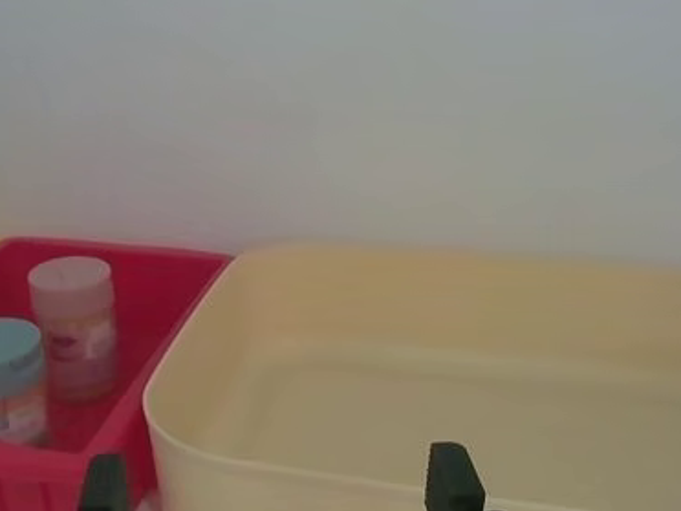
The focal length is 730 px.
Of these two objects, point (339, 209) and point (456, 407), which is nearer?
point (456, 407)

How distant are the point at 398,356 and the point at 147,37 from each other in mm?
281

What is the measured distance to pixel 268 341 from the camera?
50.5 cm

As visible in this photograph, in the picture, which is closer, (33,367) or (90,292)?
(33,367)

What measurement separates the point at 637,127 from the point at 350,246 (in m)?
0.196

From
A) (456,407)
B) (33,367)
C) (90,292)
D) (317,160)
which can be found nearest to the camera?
(33,367)

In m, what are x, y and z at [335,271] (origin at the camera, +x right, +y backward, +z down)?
(-0.004, -0.506, 0.012)

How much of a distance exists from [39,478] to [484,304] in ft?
1.054

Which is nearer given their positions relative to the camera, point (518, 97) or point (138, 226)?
point (518, 97)

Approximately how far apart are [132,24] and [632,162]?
1.129ft

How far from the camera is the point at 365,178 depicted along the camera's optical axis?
0.516 metres

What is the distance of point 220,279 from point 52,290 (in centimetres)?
10.0

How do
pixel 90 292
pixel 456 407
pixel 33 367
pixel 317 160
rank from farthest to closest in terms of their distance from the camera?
pixel 317 160 → pixel 456 407 → pixel 90 292 → pixel 33 367

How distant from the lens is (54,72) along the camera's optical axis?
508 mm

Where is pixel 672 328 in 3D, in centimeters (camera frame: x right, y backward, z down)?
(21.3, -49.4, 4.8)

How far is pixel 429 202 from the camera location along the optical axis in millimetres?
518

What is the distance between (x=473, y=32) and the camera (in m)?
0.480

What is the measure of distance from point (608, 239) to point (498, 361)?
0.110 meters

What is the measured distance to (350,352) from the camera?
1.684ft

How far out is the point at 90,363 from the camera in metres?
0.424

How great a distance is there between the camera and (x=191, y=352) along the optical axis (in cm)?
38.2

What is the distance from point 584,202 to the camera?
0.509m

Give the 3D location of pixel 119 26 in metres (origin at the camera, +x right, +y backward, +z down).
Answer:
(-0.153, -0.494, -0.158)
